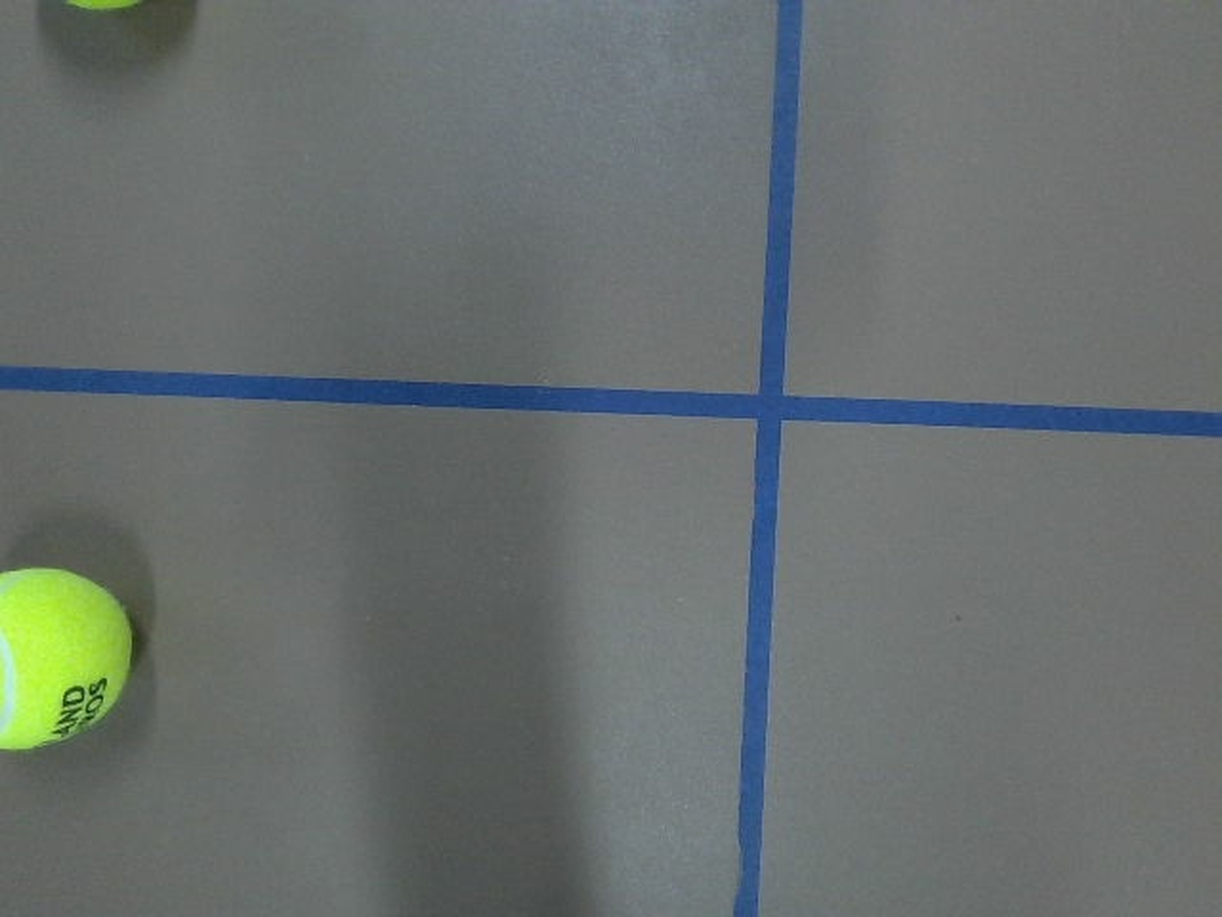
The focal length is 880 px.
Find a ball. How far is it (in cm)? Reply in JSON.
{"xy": [65, 631], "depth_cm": 32.6}
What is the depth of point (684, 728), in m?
0.37
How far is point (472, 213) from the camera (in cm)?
36.7
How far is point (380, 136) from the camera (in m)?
0.37
